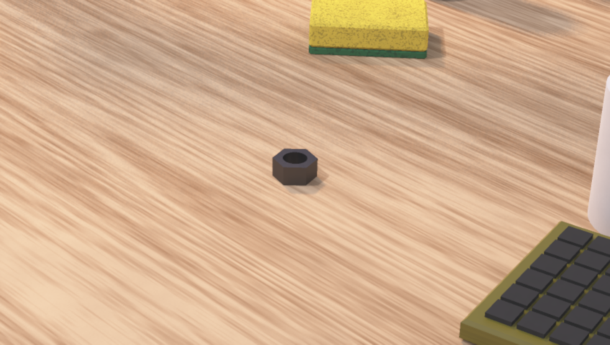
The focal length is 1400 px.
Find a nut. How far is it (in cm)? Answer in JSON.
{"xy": [295, 167], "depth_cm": 89.9}
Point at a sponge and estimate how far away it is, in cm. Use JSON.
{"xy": [369, 28], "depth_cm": 107.3}
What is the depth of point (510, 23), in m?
1.151
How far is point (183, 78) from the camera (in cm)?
104.2
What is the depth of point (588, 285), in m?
0.784
